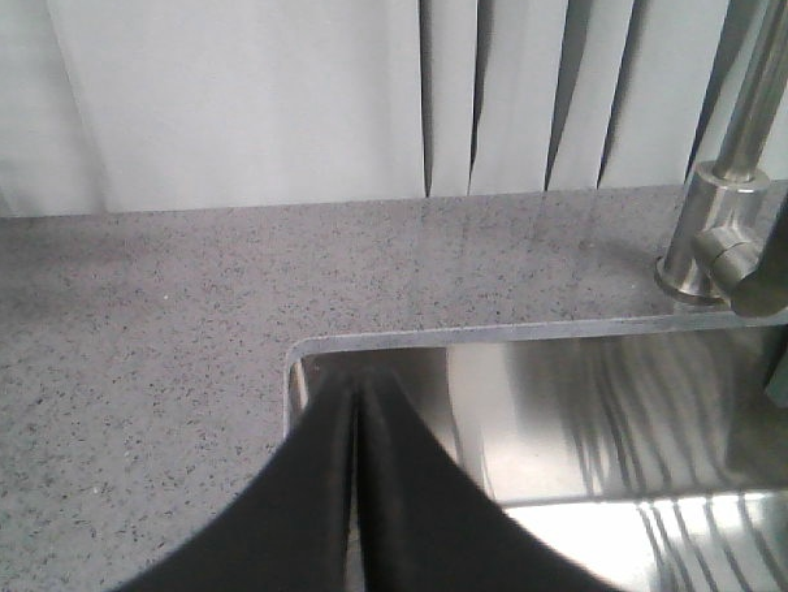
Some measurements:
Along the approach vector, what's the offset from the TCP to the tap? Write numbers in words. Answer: two hundred eighty-four millimetres
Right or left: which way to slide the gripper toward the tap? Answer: right
